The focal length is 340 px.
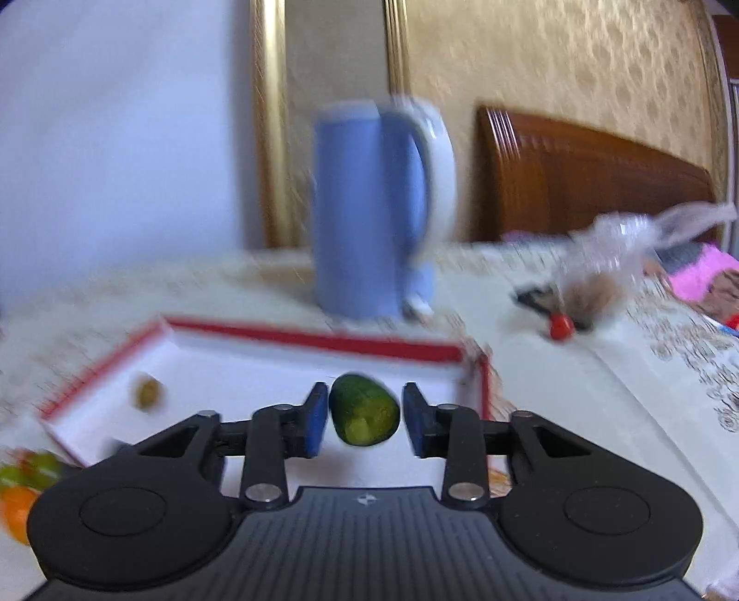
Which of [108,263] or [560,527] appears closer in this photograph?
[560,527]

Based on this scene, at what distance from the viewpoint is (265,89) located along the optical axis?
71.6cm

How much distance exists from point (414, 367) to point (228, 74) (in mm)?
963

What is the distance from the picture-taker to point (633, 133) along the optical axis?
1028 millimetres

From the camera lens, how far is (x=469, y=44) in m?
0.81

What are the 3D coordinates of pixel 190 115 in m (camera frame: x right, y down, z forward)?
(-0.500, -0.550, 0.781)

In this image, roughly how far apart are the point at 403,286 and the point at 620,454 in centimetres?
27.0

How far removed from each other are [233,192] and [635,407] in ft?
3.30

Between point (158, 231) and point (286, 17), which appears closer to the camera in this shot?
point (286, 17)

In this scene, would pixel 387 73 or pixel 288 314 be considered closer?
pixel 288 314

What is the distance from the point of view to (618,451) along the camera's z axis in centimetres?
17.9

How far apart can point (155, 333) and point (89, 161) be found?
89.2 centimetres

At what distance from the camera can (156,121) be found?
0.76 m

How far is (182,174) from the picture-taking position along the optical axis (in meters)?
0.84

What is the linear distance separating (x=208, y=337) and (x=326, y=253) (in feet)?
0.52

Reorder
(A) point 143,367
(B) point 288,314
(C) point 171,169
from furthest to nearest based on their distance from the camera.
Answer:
(C) point 171,169
(B) point 288,314
(A) point 143,367

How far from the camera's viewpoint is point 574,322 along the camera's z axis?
1.076 ft

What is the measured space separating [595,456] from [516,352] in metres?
0.27

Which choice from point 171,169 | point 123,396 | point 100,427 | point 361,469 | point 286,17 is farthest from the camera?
point 171,169

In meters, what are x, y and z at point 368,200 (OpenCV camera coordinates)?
(0.003, -0.110, 0.340)

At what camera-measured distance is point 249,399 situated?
264 mm

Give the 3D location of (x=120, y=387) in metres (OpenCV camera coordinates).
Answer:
(-0.239, 0.076, 0.268)

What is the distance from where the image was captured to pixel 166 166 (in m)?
0.82
